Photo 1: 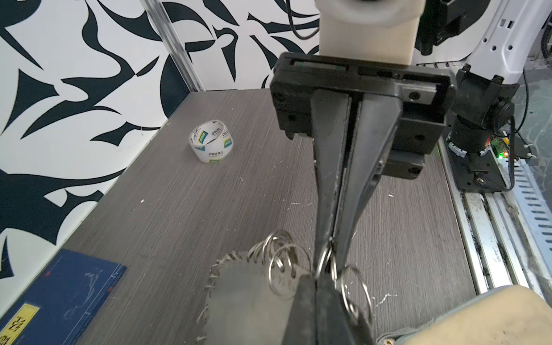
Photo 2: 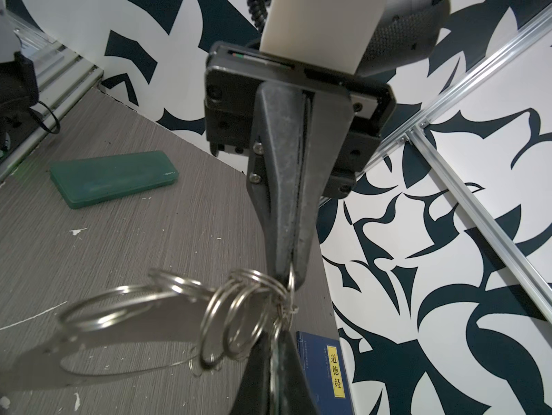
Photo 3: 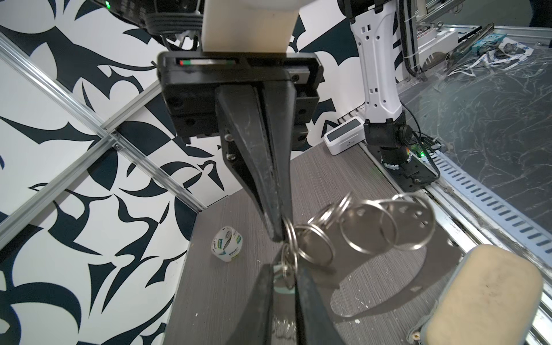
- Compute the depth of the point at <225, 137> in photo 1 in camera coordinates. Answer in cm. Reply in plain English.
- In camera coordinates, the point at <225, 137> in photo 1 has a depth of 57.2cm.
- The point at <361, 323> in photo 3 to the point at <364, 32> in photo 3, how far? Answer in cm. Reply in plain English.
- The 3D distance between the point at <361, 323> in photo 3 and the point at <364, 32> in photo 3 comes to 48.2cm.
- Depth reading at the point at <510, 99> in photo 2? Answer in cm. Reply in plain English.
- From where the picture was taken, the point at <510, 99> in photo 2 is about 54.7cm away.
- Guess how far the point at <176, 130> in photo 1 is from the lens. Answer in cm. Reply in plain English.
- Looking through the camera, the point at <176, 130> in photo 1 is about 71.2cm away.
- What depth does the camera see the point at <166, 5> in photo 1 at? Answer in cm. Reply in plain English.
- The photo places the point at <166, 5> in photo 1 at a depth of 71.1cm.
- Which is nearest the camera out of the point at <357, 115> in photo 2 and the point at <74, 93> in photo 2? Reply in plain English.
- The nearer to the camera, of the point at <357, 115> in photo 2 and the point at <74, 93> in photo 2, is the point at <357, 115> in photo 2.
